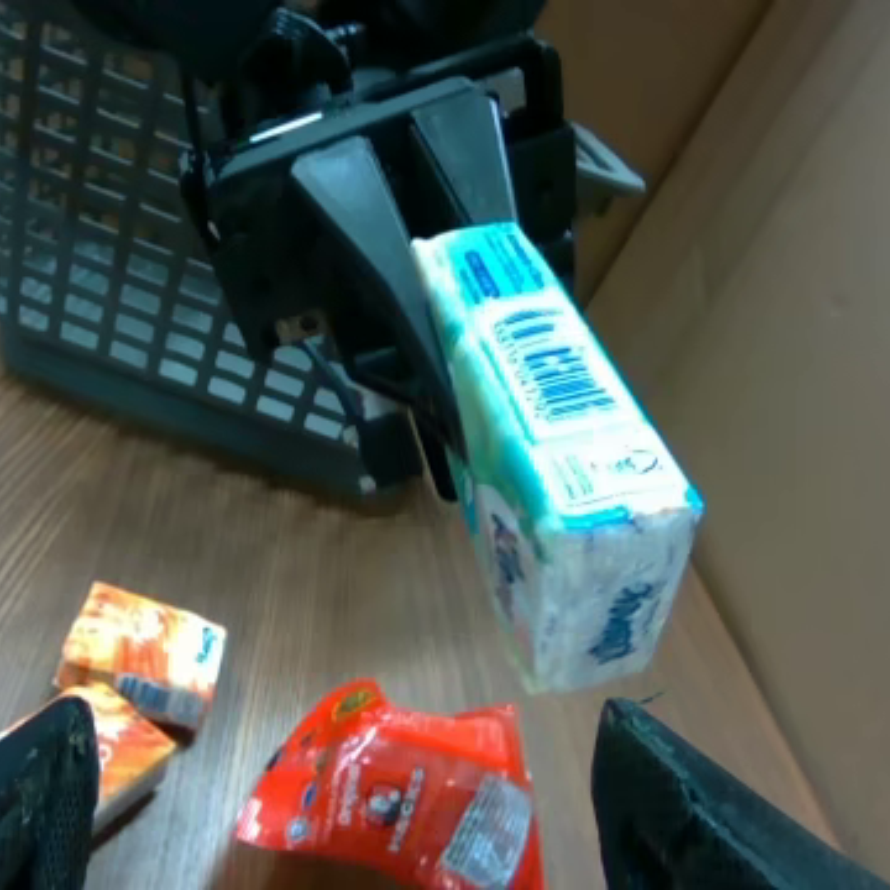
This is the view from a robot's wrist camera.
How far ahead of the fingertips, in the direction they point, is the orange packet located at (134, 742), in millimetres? 179 millimetres along the approach axis.
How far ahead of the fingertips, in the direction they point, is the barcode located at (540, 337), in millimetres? 53 millimetres along the approach axis.
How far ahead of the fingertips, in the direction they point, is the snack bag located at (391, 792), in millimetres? 173 millimetres along the approach axis.
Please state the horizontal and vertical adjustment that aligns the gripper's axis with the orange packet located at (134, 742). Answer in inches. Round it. Go 4 inches to the left and 7 inches down.
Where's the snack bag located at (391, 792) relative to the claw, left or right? The answer is right.
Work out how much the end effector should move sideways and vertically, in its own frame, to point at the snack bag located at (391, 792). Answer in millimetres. The in-plane displacement from the gripper axis to the snack bag located at (391, 792) amounts to 17 millimetres to the right and 201 millimetres down.
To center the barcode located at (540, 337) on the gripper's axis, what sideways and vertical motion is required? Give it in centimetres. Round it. The sideways and vertical offset from the gripper's axis to the barcode located at (540, 337) is 3 centimetres to the right and 3 centimetres up.
